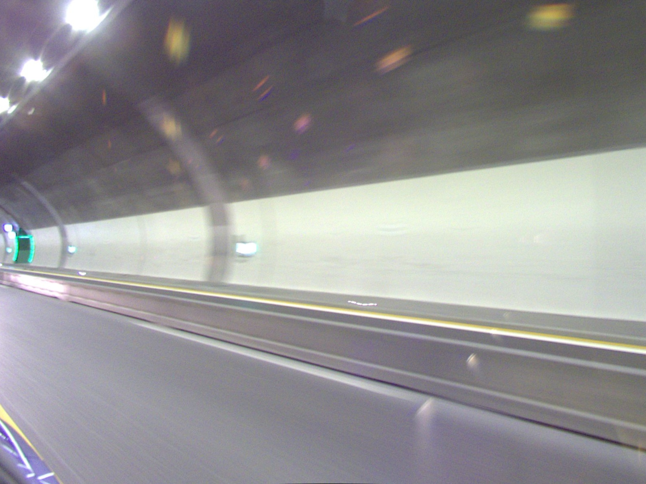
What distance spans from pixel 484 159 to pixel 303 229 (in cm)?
598

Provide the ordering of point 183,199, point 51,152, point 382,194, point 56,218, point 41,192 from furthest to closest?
1. point 56,218
2. point 41,192
3. point 51,152
4. point 183,199
5. point 382,194

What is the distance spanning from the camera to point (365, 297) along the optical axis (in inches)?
404

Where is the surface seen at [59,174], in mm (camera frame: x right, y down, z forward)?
(-14927, -3761, 23183)

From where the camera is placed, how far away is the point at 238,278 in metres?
14.8

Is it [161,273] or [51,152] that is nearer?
[161,273]

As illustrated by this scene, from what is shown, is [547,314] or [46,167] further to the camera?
[46,167]

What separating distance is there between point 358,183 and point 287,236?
3.42 metres

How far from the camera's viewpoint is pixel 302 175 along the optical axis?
12.3m

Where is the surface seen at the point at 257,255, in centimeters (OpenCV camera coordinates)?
(-232, 45, 1438)

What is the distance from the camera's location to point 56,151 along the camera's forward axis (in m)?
20.7

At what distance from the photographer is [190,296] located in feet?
39.5

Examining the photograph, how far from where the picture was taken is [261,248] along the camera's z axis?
14.3m

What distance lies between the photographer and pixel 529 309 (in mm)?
7974

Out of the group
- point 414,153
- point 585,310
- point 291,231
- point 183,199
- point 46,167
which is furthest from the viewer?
point 46,167

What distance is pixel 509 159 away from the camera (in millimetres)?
8307

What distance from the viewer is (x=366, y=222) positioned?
11.1 meters

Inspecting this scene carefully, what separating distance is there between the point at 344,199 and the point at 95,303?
273 inches

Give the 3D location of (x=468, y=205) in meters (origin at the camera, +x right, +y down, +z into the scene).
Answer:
(3.31, -0.80, 9.08)

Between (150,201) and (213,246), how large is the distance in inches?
198

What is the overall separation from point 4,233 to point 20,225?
26.0 ft

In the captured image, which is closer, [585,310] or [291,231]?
[585,310]

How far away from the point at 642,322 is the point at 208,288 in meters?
11.6
